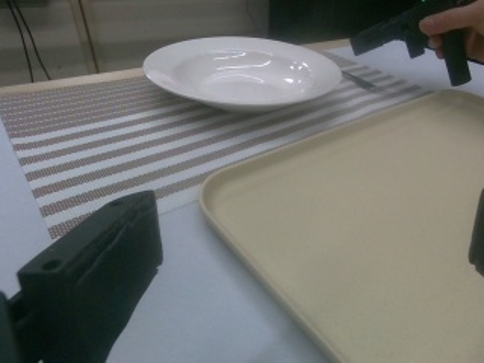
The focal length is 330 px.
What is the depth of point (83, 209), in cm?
21.3
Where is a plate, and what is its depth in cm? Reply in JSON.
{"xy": [239, 73], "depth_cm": 41.4}
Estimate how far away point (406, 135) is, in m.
0.327
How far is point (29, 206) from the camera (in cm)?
21.2
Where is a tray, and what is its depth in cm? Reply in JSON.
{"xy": [342, 212], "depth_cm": 22.8}
